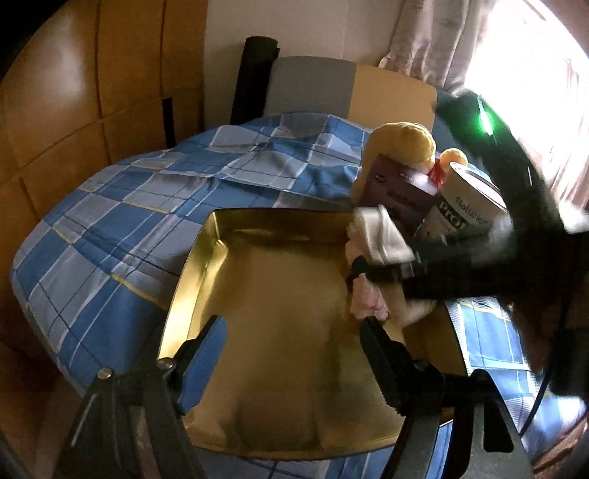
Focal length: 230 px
How far back from the lens is the spot at pixel <187, 303>? Use mm. -> 219
Relative to the camera, is the white tub at <464, 206> nearer than the yellow plush toy at <401, 143>? True or false? -> true
The shallow gold cardboard box at <191, 258> — depth? Use mm. -> 236
What's the depth to the spot at pixel <143, 170>? Use mm. -> 496
Check if the spot at pixel <291, 135> is closer to camera than the spot at pixel <321, 407>. True or false? -> false
